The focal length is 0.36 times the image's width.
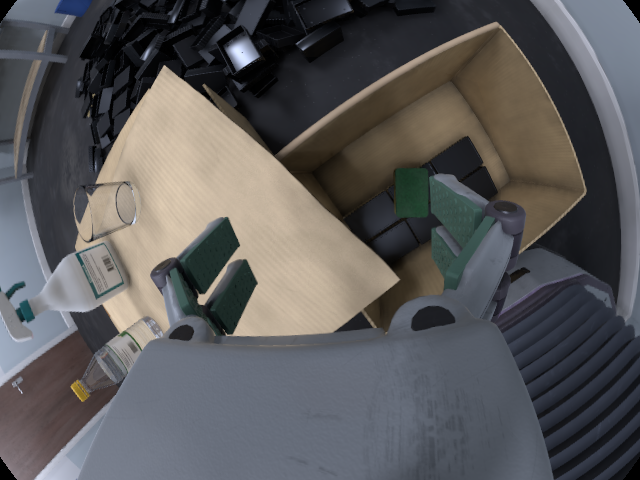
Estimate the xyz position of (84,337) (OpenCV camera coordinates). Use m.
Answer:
(-2.386, 0.988, 1.335)

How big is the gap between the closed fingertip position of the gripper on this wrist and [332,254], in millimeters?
110

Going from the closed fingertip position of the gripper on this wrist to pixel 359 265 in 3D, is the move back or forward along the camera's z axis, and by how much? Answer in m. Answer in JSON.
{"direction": "forward", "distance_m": 0.106}

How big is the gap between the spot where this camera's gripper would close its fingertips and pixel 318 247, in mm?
110

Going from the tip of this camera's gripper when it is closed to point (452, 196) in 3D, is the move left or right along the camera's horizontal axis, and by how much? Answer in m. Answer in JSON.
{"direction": "right", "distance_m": 0.047}

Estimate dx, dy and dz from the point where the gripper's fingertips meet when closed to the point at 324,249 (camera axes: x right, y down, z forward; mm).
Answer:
(-2, 11, 108)

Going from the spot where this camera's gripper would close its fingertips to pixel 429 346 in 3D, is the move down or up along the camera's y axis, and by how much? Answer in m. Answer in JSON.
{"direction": "down", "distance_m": 0.018}

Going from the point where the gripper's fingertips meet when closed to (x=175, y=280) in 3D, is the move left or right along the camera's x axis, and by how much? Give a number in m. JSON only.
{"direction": "left", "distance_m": 0.061}

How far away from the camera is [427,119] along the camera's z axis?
0.415 metres

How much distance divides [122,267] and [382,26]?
0.751 metres

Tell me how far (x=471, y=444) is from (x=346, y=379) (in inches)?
0.79

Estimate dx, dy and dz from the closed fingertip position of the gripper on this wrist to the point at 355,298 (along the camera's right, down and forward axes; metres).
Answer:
(0.032, 0.065, 0.117)

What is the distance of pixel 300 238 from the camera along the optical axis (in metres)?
0.239

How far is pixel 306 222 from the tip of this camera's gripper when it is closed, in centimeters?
10.7

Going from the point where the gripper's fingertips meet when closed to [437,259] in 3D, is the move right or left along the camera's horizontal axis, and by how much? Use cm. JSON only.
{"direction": "right", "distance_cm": 5.9}

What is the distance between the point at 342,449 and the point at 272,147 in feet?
1.808

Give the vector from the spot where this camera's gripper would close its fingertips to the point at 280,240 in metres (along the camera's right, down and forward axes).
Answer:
(-0.049, 0.002, 0.116)

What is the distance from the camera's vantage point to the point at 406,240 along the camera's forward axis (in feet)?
1.535

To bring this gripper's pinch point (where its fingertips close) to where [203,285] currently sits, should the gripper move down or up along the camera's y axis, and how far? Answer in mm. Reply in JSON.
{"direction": "down", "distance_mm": 23}

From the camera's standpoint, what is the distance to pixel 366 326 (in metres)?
0.583
